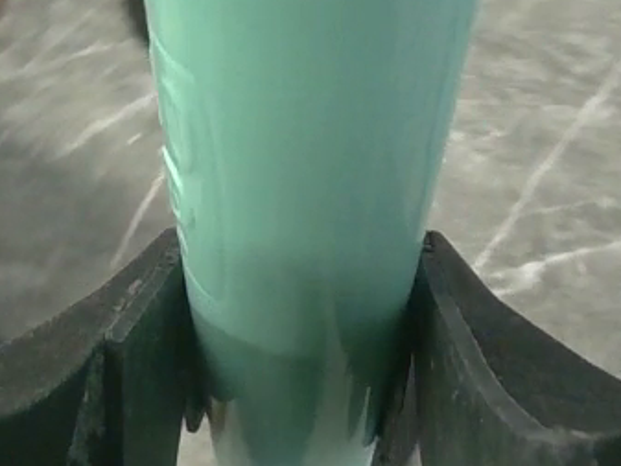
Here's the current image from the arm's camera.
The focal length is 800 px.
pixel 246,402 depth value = 130 mm
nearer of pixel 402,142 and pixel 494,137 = Pixel 402,142
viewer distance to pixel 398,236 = 105 mm
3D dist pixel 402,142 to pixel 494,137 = 428 mm
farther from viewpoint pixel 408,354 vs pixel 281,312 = Pixel 408,354
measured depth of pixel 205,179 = 95 mm
